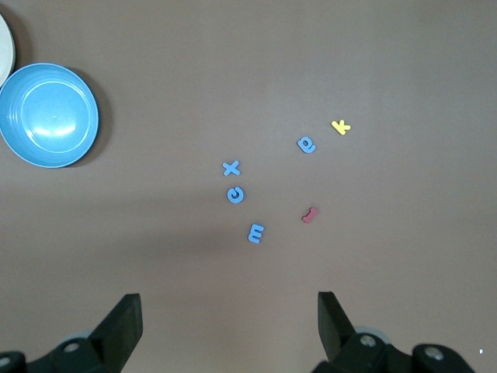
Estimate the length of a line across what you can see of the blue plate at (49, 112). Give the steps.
Real size ≈ 19.7 cm
Opposite edges: (49, 64), (49, 167)
Size in the image = 167 - 64 = 103 px
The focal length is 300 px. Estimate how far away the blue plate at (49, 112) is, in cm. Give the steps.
Distance = focal length * real size / size in the image = 300 * 19.7 / 103 = 57.4 cm
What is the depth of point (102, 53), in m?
0.580
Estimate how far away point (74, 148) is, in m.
0.596
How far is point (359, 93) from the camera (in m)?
0.577
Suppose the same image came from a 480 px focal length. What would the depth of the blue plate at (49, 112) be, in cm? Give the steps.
Distance = focal length * real size / size in the image = 480 * 19.7 / 103 = 91.8 cm
